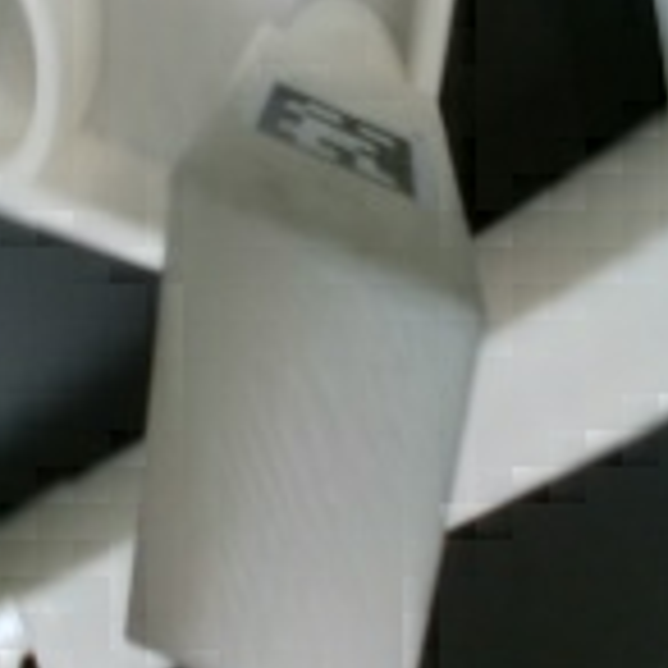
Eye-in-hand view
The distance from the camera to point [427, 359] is 2.6 inches.
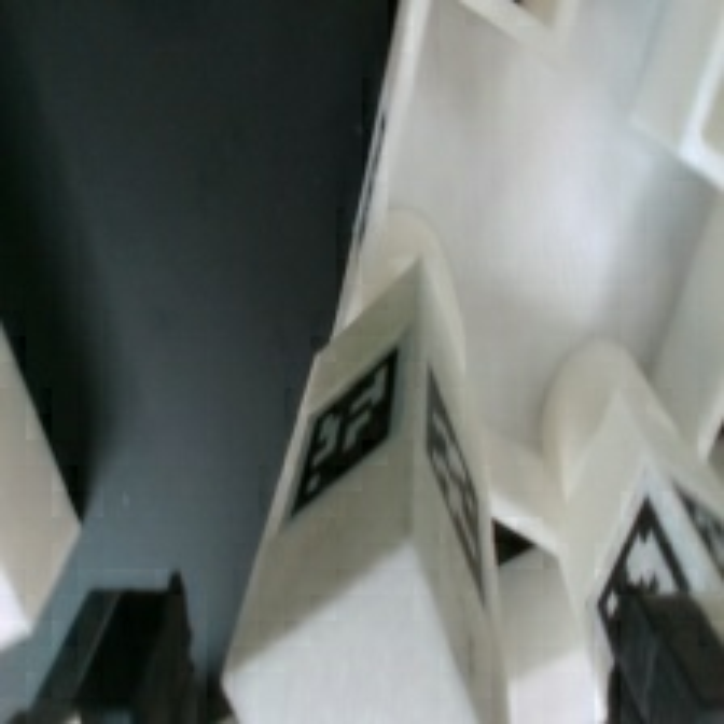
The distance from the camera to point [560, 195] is 6.1 inches.
